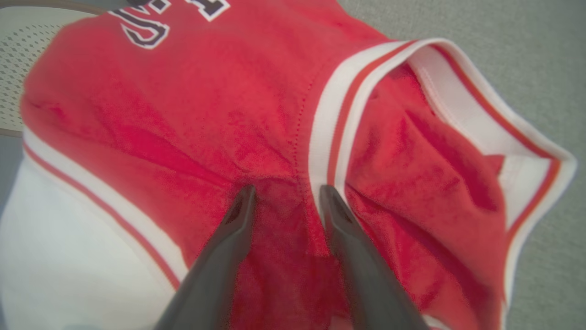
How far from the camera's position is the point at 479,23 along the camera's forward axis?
0.505ft

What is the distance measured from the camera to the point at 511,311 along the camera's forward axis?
10.8 cm

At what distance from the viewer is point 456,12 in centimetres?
15.5

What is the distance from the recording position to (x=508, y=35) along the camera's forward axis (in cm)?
15.4

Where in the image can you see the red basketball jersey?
(183,114)

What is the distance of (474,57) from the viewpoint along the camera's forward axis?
0.144 m

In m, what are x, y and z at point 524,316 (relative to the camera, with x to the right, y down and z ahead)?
(0.119, 0.081, 0.108)

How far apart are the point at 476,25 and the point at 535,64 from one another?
4.9 centimetres

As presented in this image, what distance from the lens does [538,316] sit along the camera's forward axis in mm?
108

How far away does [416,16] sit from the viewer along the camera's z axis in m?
0.150

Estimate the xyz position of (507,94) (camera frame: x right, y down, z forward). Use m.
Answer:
(0.137, -0.041, 0.139)

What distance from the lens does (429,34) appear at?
0.481 feet
